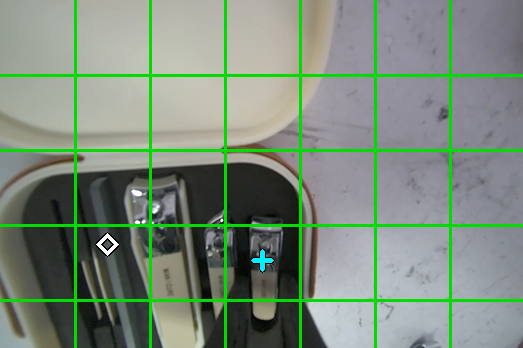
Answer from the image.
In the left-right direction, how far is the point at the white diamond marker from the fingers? 5.5 centimeters left.
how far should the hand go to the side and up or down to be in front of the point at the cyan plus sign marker 0.1 centimeters left, 1.8 centimeters up.
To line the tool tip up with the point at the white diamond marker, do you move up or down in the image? Up.
